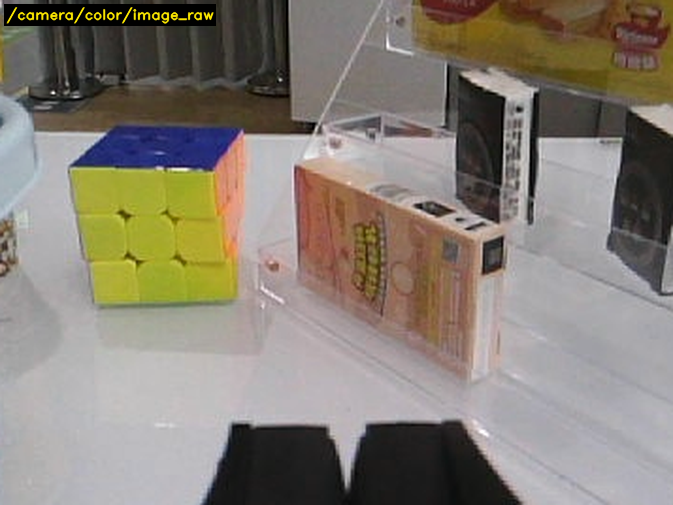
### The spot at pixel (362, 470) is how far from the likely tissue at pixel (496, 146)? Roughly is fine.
around 0.40 m

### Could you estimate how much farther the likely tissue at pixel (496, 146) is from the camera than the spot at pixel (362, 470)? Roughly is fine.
around 0.38 m

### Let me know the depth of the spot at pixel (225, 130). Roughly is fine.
around 0.62 m

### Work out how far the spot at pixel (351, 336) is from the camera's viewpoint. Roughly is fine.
around 0.55 m

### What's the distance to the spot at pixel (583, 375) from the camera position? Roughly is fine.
around 0.51 m

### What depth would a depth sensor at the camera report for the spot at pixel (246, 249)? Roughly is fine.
around 0.66 m

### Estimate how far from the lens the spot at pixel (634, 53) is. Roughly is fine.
around 0.47 m

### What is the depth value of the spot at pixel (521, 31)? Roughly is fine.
around 0.52 m

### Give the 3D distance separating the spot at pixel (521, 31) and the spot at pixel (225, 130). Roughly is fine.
around 0.21 m

